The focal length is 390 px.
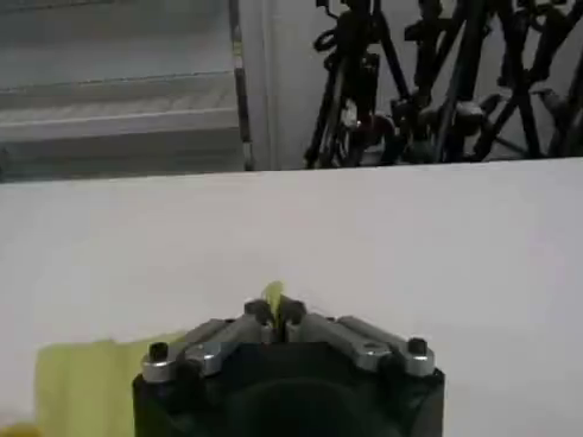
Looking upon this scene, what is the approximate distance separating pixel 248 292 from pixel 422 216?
0.150 metres

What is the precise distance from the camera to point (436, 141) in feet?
3.103

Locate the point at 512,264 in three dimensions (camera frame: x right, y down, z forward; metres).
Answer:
(0.139, 0.029, 0.255)

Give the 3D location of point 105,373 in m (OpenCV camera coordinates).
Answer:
(-0.095, 0.079, 0.192)

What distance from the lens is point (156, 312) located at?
0.748ft

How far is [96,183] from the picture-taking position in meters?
0.386

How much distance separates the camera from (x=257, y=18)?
113.9 centimetres

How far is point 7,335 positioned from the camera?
0.215m

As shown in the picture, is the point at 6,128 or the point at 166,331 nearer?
the point at 166,331

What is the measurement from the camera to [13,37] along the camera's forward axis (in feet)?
3.547

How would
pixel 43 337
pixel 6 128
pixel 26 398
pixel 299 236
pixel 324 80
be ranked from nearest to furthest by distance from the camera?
pixel 26 398 < pixel 43 337 < pixel 299 236 < pixel 6 128 < pixel 324 80

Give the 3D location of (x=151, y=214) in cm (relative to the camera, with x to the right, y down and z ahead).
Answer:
(-12.0, -0.4, 32.9)

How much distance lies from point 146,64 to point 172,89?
0.211 metres

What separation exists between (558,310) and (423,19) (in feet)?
2.607

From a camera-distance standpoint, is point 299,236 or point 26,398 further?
point 299,236

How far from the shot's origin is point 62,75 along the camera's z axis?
1136mm

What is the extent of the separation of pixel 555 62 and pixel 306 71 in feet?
2.391

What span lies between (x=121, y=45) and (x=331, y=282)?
1.132m

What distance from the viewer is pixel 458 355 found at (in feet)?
0.642

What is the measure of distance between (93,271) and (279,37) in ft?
3.710

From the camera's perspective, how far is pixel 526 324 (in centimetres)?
21.2

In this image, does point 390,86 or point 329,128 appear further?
point 390,86

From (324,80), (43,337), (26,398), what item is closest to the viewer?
(26,398)
